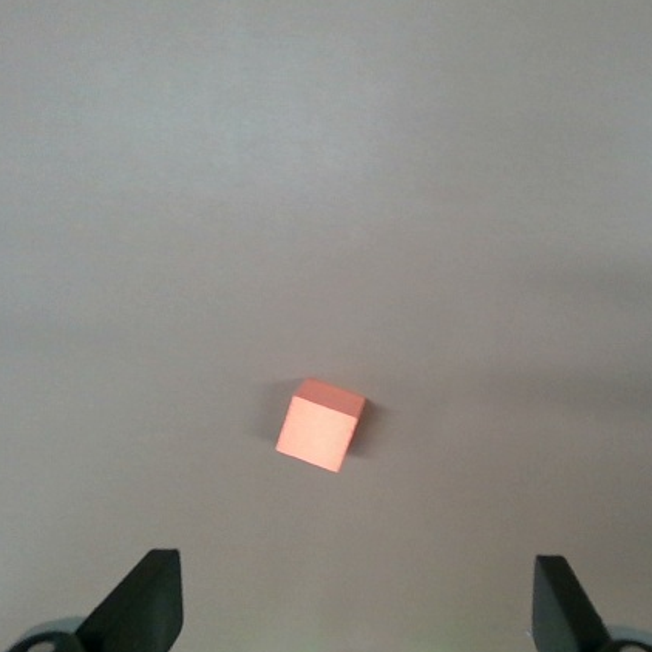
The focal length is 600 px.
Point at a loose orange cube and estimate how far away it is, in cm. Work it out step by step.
Position in the image: (320, 425)
Edge pixels: (306, 462), (335, 386)
Apparent span = √((335 − 306)² + (462 − 386)²) = 81 px
Real span ≈ 8.0 cm
Distance = focal length × real span / apparent span = 600 × 8.0 / 81 = 59.3 cm
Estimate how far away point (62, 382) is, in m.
0.629
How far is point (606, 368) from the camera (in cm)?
58.2
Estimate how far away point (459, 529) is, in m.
0.643
